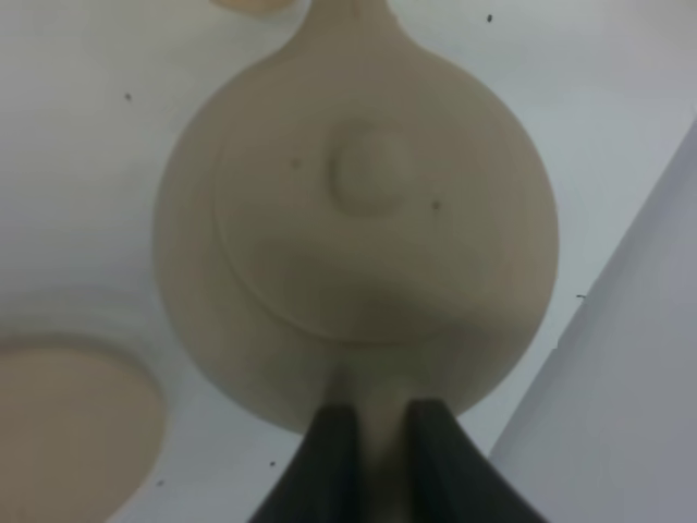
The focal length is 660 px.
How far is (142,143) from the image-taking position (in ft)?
0.75

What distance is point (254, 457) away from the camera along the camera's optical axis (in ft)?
1.16

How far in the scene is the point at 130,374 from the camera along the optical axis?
0.27 meters

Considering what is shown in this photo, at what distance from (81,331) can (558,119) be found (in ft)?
0.85

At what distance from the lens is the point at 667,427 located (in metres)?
0.45

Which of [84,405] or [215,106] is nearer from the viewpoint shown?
[215,106]

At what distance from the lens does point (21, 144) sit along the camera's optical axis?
0.682 ft

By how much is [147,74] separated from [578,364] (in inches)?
15.23

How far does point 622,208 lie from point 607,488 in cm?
19.5

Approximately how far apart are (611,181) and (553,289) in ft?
0.27

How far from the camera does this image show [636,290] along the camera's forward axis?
18.87 inches

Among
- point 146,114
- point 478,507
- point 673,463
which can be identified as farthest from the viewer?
point 673,463

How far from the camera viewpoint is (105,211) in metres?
0.23

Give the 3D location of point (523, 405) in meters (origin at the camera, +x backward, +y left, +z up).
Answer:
(-0.510, -0.131, -0.110)

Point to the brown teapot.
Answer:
(359, 206)

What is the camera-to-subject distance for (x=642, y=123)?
1.348ft

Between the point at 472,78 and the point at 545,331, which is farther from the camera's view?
the point at 545,331

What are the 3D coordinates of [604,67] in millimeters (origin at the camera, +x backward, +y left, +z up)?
(-359, -136, 105)
